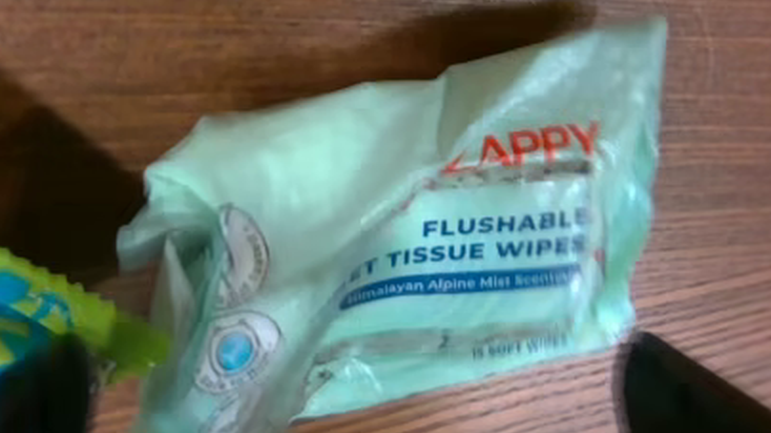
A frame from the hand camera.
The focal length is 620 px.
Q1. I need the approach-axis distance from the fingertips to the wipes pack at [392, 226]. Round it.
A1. Approx. 2 cm

